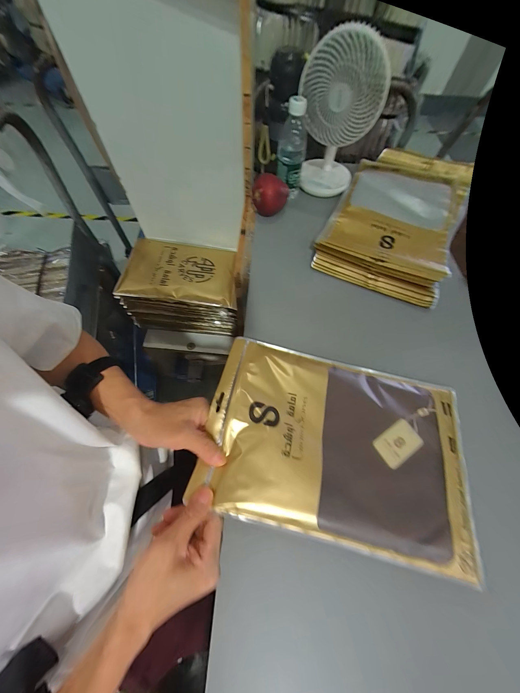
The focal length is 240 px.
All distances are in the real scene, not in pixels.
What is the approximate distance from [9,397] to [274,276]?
454 millimetres

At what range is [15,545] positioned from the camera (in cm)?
18.4

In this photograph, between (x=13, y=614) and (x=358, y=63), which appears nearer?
(x=13, y=614)

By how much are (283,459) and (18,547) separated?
24.4cm

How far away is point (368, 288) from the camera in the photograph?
0.474 meters

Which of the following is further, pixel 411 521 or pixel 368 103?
pixel 368 103

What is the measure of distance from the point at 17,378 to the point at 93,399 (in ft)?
0.364

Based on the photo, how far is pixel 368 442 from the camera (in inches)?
13.31

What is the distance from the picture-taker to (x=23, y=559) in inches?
7.49

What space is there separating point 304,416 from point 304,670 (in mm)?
508

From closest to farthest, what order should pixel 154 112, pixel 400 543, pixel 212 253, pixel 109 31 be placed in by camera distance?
pixel 400 543 → pixel 109 31 → pixel 154 112 → pixel 212 253

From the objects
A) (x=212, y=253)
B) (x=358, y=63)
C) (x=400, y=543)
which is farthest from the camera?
(x=212, y=253)

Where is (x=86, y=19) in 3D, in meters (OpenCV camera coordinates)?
(-0.267, -0.502, 0.364)

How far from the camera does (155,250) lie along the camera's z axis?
748 millimetres

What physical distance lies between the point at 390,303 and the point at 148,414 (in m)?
0.462

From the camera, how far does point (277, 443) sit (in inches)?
11.82

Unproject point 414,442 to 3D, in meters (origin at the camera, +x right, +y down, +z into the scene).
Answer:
(0.219, 0.136, 0.335)

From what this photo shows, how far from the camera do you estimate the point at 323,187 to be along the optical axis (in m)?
0.595

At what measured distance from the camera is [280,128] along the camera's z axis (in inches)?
19.74

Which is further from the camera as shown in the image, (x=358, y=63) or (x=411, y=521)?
(x=358, y=63)

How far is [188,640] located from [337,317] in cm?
56.5

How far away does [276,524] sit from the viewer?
0.898 ft

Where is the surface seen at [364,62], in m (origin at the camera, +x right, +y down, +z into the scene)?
(0.185, -0.500, 0.418)
